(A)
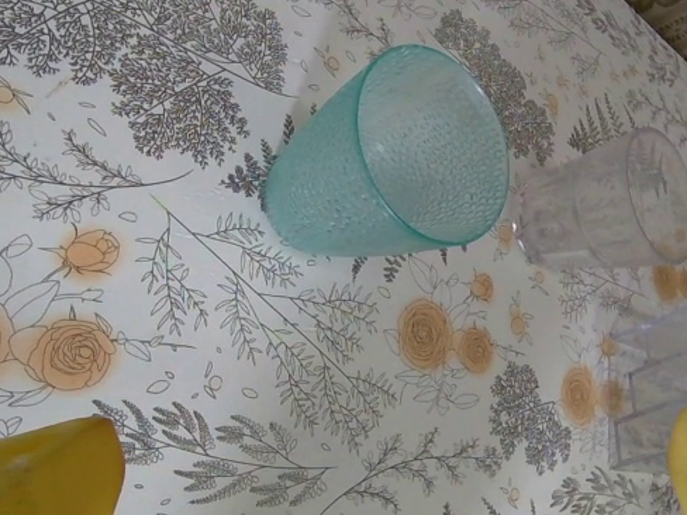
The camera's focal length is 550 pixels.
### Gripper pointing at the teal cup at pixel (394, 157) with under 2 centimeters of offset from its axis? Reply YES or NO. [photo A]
YES

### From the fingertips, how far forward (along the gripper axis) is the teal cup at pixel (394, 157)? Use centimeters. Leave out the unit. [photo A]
19.0

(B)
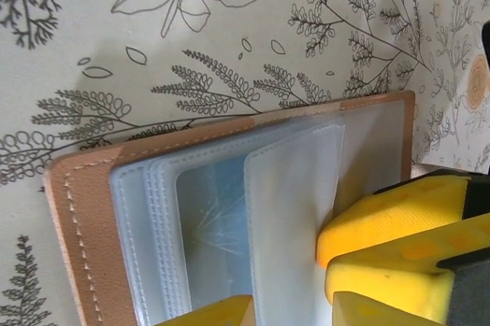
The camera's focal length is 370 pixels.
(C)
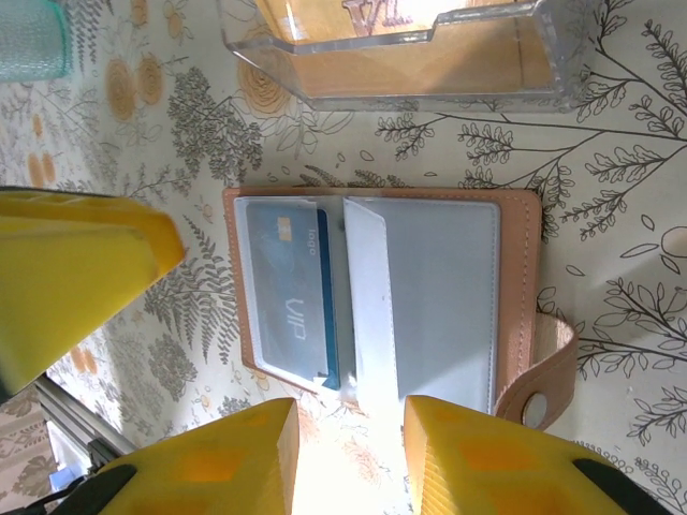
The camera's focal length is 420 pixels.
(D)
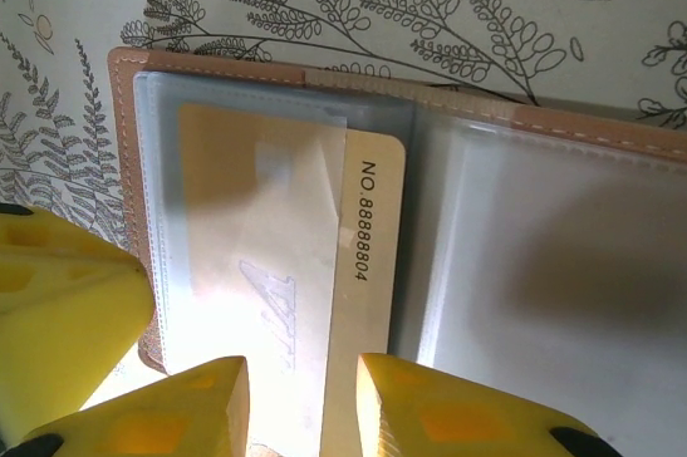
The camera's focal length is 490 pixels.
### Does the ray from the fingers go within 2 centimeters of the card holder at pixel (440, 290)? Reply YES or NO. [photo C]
NO

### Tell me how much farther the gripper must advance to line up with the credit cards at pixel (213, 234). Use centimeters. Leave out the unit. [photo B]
1.9

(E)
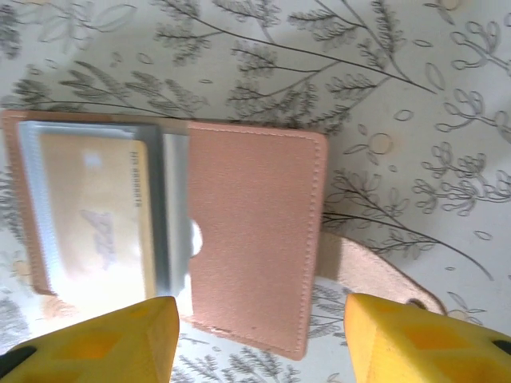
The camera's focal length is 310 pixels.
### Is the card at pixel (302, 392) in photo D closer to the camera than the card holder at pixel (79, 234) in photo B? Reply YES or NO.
NO

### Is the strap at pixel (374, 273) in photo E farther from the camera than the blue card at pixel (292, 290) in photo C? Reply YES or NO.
NO

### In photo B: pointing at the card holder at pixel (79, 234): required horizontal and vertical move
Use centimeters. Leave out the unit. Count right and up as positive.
[-4.9, 2.5]

